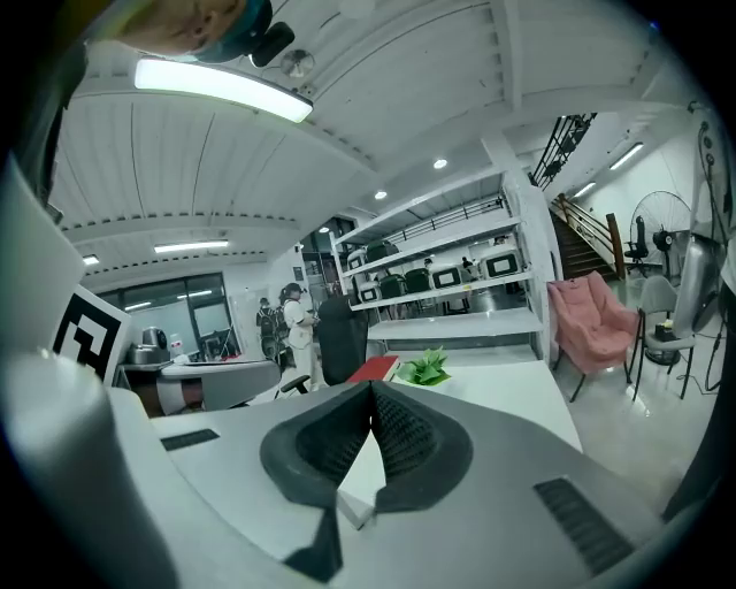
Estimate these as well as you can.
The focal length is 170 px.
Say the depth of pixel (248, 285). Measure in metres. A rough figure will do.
about 3.9 m
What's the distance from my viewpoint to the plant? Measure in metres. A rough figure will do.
about 0.5 m
